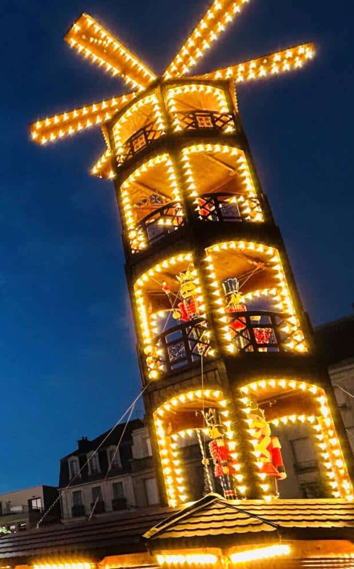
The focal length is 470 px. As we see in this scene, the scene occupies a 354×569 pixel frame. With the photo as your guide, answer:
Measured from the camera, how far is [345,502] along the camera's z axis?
832 centimetres

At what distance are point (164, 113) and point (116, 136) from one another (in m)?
2.44

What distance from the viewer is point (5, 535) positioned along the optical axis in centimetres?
1160

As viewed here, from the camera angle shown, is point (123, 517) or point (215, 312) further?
point (215, 312)

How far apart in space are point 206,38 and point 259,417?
43.5 ft

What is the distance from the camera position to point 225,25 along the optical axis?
16463mm

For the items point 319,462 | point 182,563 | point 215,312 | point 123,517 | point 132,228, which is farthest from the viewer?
point 319,462

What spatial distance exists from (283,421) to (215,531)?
8.01m

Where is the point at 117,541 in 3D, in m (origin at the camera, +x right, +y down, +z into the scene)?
(-1.03, 4.42, 8.03)

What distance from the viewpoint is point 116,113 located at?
16.6 metres

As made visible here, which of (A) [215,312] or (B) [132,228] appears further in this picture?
(B) [132,228]

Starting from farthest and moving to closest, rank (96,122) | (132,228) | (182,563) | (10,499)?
(10,499) → (96,122) → (132,228) → (182,563)

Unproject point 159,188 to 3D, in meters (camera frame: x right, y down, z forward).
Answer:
(-0.61, -3.39, 16.45)

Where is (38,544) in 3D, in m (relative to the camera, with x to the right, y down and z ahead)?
(-2.85, 5.35, 9.62)

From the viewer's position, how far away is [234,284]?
1462cm

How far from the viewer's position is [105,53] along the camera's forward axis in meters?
17.4

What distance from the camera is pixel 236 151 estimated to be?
14769 millimetres

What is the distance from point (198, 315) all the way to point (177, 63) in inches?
389

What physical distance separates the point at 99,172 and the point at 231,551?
1576 cm

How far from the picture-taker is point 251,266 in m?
14.3

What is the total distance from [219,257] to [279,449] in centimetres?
551

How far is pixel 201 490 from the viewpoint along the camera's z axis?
29.6m
